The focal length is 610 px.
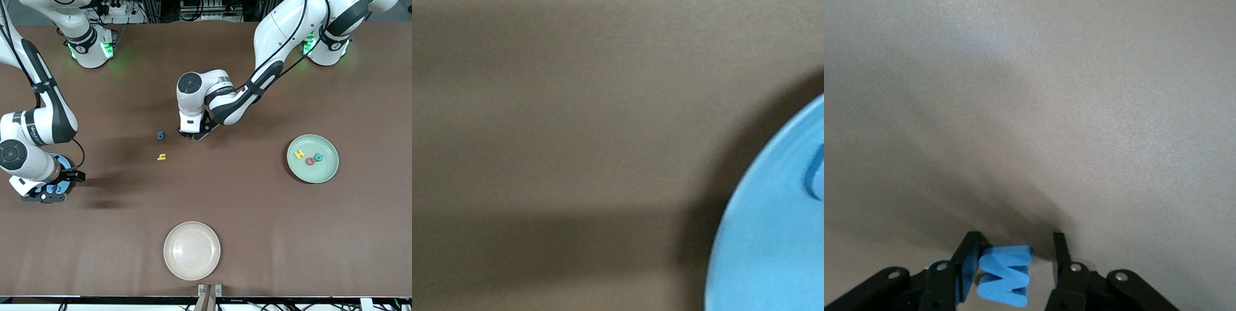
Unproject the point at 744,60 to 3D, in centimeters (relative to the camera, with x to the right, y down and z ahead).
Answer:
(5.1, -3.8, 24.0)

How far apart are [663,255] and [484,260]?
2.91 inches

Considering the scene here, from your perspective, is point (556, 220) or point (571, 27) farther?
point (556, 220)

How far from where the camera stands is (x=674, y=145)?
0.248 m

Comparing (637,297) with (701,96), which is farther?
(637,297)

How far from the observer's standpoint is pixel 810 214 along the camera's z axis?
9.99 inches

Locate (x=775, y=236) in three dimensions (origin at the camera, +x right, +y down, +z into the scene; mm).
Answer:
(67, 34, 254)

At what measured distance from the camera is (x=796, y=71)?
0.796 feet

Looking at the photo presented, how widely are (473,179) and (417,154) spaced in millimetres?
24

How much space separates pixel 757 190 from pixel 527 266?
0.328 feet

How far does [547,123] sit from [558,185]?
0.026 metres

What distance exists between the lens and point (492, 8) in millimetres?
231

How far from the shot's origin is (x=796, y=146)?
0.775 feet

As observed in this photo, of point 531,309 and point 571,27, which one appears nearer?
point 571,27

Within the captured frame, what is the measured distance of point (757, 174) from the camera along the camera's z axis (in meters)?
0.231

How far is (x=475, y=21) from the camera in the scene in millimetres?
232

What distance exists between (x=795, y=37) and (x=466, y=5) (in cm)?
12.9

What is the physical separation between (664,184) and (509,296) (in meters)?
0.080

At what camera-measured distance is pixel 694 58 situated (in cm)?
23.9

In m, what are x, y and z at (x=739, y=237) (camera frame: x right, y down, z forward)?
(0.050, 0.033, 0.245)

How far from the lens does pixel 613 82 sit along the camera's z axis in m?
0.240
